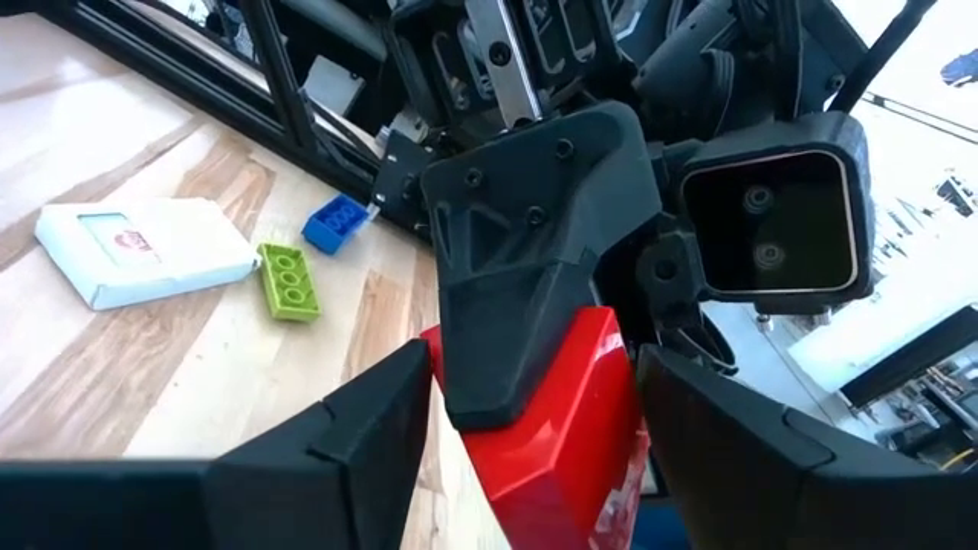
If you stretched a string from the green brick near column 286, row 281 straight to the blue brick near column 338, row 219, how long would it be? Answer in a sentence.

The blue brick near column 338, row 219 lies at a distance from the green brick near column 286, row 281 of about 3.6 inches.

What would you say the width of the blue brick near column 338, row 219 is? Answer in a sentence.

A gripper closing on the blue brick near column 338, row 219 needs an opening of about 1.3 inches.

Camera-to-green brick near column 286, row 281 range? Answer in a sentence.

The green brick near column 286, row 281 is at a depth of 13.9 inches.

